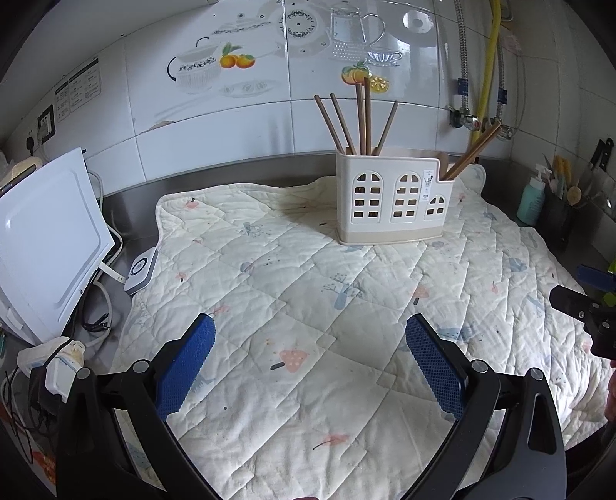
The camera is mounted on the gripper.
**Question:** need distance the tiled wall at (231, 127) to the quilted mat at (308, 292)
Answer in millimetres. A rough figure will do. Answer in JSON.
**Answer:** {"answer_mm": 339}

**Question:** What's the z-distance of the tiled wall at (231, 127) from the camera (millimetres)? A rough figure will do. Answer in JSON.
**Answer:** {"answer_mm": 394}

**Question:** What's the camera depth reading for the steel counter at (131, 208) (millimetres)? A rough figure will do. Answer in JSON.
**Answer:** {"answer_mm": 424}

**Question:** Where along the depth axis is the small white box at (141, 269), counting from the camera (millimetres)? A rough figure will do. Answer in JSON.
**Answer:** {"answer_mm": 322}

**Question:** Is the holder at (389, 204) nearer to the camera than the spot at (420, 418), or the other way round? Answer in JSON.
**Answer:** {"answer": "spot at (420, 418)"}

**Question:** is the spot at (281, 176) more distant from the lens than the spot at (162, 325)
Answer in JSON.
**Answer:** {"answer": true}

